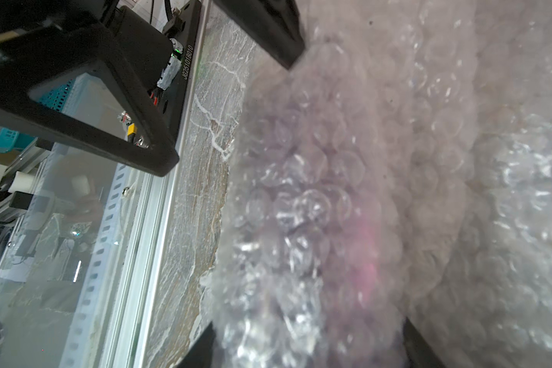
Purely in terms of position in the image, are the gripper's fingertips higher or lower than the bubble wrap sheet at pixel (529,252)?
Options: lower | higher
lower
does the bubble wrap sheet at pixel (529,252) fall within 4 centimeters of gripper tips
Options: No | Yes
No
